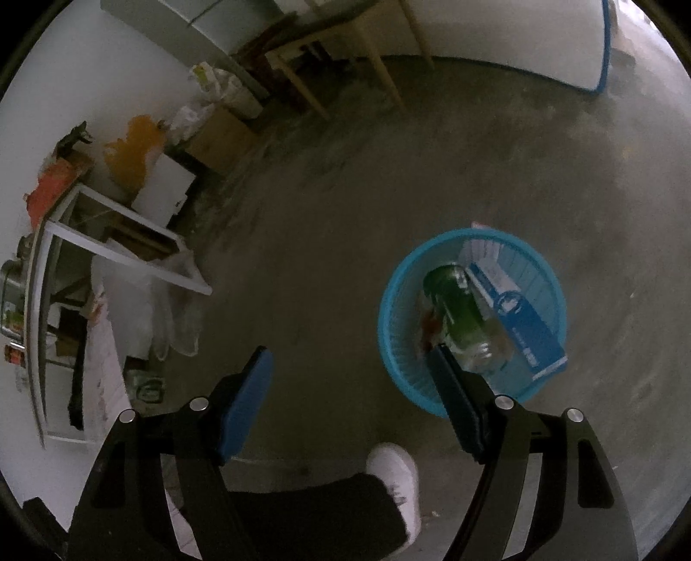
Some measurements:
- Work out how far the point at [300, 124] is from the camera's viewpoint. Answer in m. No need to be exact. Return JSON.
- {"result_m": 1.03}
- Estimate the distance between the camera and the point at [160, 130]. Answer in m. No need to be exact. Return JSON.
- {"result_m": 1.10}
- I need to know: is the point at [137, 343] nearer the camera than the point at [331, 154] is? Return JSON.
- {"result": false}
- distance the point at [300, 124] and the point at [456, 347]
Answer in m. No need to be exact. Return JSON.
- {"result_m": 1.12}
- Quick one: the point at [428, 63] nearer the lens than the point at [536, 215]? Return JSON.
- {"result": false}
- Let me know the depth of the point at [456, 347]. Answer in m. No need to be exact. Return JSON.
- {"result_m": 0.34}
- The point at [160, 130] to the point at [137, 343], how far? Answer in m. No need to be exact. Return JSON.
- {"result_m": 1.24}
